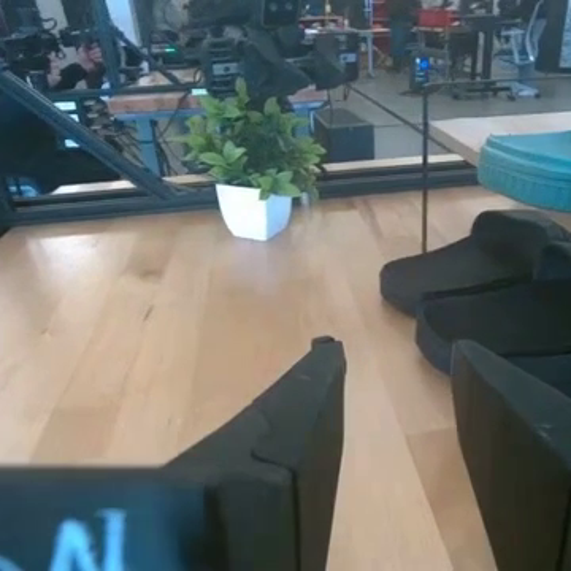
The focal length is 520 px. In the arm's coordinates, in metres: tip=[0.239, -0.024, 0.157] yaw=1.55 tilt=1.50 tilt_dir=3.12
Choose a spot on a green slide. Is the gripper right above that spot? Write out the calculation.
Green slide: pixel (554, 168)
Spot straight below the gripper: below the image
Gap right in the image ≈ 0.083 m
Gap up in the image ≈ 0.150 m
Image right, in the arm's axes = (cos(yaw), sin(yaw)) = (cos(1.55), sin(1.55)) = (0.021, 1.000)
Image up, in the arm's axes = (-sin(yaw), cos(yaw)) = (-1.000, 0.021)
Move = gap right × image right + gap up × image up = 0.083 × (0.021, 1.000) + 0.150 × (-1.000, 0.021) = (-0.148, 0.086) m
New position = tip + move = (0.239, -0.024) + (-0.148, 0.086) = (0.091, 0.062) m
Distance to move = √((-0.148)² + 0.086²) = 0.171 m
Lined up (within 0.02 m)? 0.171 ≥ 0.02, so no
